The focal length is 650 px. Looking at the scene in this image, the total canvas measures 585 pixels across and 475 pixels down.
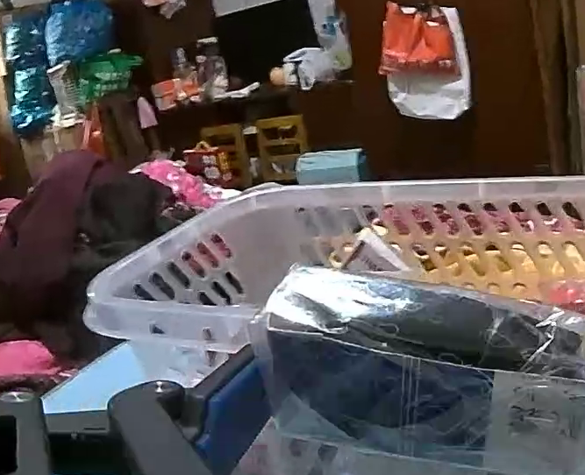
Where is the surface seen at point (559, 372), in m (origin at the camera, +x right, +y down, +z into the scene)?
(0.046, 0.024, 0.106)

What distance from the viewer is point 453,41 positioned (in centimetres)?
227.9

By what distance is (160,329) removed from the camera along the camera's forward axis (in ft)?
0.95

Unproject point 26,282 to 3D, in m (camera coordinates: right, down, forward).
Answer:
(-0.551, 0.095, 1.268)

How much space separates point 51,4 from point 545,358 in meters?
3.64

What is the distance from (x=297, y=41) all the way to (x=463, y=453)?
3.03 metres

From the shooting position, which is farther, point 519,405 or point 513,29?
point 513,29

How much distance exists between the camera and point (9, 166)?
3.47 metres

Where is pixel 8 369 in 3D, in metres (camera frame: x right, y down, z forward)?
(-0.551, 0.250, 1.152)

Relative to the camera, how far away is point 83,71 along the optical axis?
3.10 meters

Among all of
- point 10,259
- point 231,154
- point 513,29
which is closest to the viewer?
point 10,259

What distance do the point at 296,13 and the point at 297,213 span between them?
2.73 meters

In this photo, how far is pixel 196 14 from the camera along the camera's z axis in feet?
11.07

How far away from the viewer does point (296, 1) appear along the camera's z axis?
9.706 feet

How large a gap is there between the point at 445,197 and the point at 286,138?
2.55 m

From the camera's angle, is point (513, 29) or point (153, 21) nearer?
point (513, 29)

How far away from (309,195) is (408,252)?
0.08 m

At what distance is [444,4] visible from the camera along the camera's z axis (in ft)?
7.55

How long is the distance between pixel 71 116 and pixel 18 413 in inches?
129.16

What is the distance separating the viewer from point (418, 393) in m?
0.12

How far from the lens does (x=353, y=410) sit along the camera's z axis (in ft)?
0.40

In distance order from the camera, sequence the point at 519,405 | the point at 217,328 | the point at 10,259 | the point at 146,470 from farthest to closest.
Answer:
the point at 10,259
the point at 217,328
the point at 519,405
the point at 146,470

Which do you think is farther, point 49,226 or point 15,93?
point 15,93
